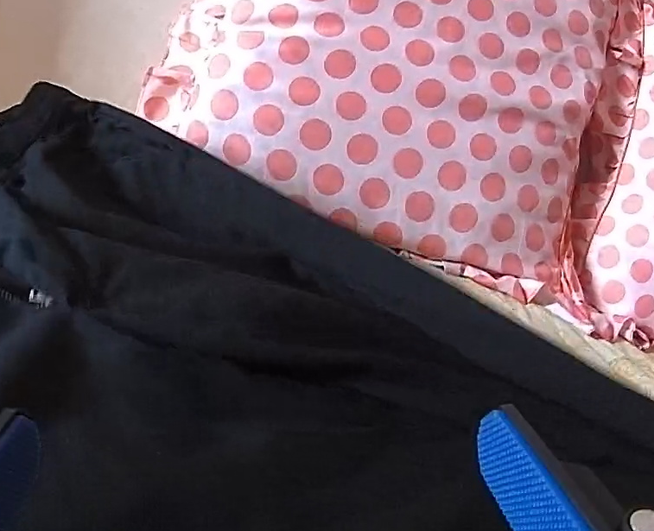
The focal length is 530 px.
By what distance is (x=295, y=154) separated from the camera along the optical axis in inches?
19.60

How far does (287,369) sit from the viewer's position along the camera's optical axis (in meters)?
0.28

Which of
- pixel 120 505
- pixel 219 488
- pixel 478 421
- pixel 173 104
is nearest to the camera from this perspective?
pixel 120 505

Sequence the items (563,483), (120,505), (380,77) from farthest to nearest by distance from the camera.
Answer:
(380,77)
(120,505)
(563,483)

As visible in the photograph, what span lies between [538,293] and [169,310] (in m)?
0.39

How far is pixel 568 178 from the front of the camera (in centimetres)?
55.2

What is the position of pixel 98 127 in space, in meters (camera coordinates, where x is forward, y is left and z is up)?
(0.478, 0.224, 0.139)

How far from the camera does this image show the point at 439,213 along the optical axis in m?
0.52

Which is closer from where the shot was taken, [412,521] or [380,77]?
[412,521]

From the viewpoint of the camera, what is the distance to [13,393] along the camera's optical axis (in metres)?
0.19

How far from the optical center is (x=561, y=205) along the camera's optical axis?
0.55 meters

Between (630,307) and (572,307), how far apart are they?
3.99 inches

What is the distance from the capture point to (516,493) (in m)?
0.10

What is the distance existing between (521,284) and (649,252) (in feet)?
0.60

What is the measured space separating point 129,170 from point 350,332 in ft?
0.88

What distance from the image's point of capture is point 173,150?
468 millimetres

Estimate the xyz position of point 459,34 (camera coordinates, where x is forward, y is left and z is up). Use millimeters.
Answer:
(493, -139, 232)

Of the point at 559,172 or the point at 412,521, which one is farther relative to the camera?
the point at 559,172

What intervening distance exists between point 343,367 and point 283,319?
0.04 meters

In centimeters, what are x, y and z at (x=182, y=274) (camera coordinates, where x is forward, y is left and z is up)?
(31.6, 8.8, -0.6)

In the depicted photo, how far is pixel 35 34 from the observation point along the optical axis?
1.879ft

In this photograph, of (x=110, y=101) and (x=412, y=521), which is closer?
(x=412, y=521)

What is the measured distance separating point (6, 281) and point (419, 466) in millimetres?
246
